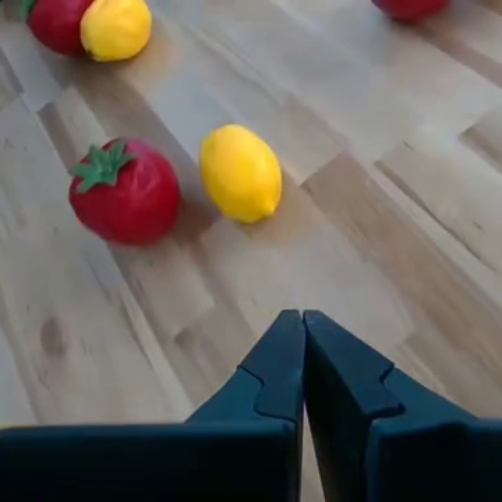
<question>If the image were rotated 180 degrees in its own plane, which side of the red fruit near (124, 186) would the yellow fruit near (239, 161) be on, left or right? Return JSON.</question>
<answer>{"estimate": "left"}</answer>
<question>Suppose someone rolled the yellow fruit near (239, 161) directly at the red fruit near (124, 186). Would it head toward the left or right of the photo? Return JSON.</question>
<answer>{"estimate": "left"}</answer>
